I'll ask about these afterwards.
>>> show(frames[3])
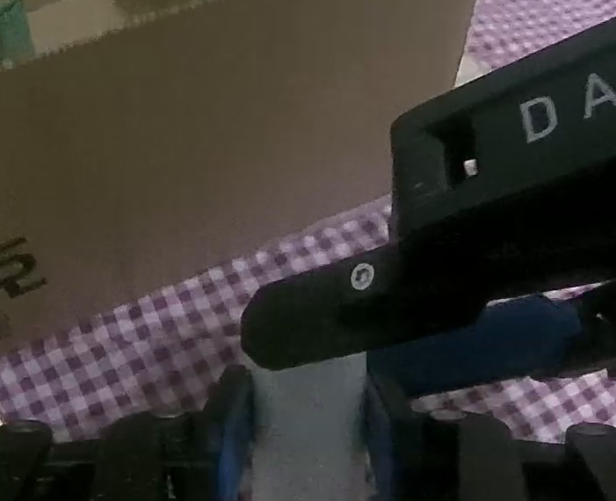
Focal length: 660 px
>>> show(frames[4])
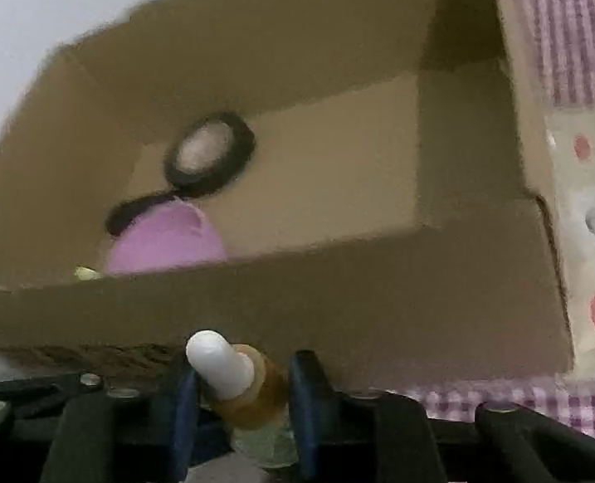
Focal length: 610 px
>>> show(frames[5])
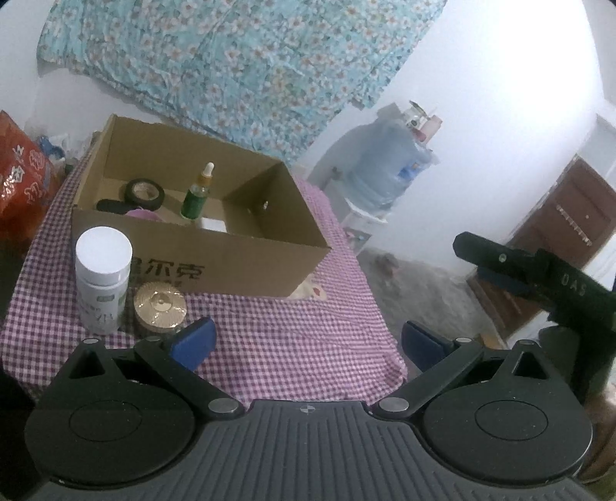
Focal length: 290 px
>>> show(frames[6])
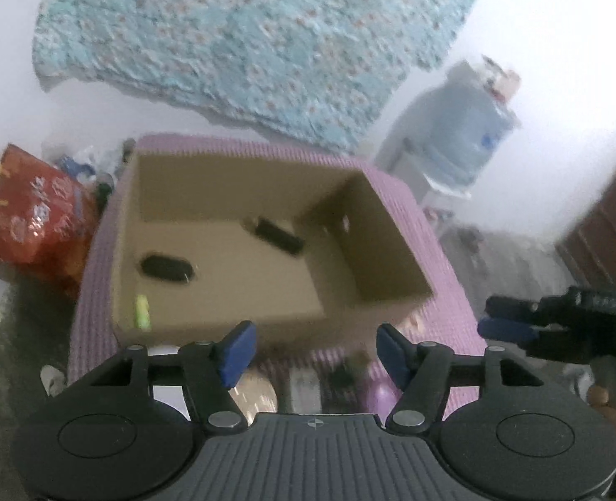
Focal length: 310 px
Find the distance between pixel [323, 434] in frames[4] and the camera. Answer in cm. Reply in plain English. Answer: It's roughly 9.4 cm from the lens.
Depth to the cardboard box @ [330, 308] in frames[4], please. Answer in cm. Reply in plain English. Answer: About 20.3 cm.
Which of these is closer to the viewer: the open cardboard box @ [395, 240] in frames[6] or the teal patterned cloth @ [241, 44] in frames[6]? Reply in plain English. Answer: The open cardboard box is nearer.
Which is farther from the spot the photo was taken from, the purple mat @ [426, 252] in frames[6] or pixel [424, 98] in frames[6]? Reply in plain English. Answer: Pixel [424, 98] in frames[6] sits farther back.
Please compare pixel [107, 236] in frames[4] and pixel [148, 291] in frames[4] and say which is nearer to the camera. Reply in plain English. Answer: Closer: pixel [148, 291] in frames[4]
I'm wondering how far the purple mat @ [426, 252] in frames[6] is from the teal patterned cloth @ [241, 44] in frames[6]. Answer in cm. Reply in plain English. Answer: ~75.6 cm
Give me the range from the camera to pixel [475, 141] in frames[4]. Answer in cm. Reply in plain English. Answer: About 31.3 cm.
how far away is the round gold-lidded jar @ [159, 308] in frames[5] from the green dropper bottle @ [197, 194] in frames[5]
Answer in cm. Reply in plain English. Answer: Around 18.7 cm, point to point.
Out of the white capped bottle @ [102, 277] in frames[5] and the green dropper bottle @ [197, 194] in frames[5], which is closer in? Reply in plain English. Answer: The white capped bottle is in front.
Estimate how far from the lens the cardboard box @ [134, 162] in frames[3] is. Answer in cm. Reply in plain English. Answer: Around 17.5 cm.
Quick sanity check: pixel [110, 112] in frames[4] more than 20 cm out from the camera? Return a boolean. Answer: true
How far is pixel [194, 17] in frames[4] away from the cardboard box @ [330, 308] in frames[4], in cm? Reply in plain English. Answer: Somewhere around 23.7 cm.
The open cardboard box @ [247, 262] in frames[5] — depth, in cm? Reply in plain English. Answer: It's 32.7 cm away.
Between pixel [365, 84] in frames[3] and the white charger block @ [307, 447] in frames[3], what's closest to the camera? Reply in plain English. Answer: The white charger block @ [307, 447] in frames[3] is in front.
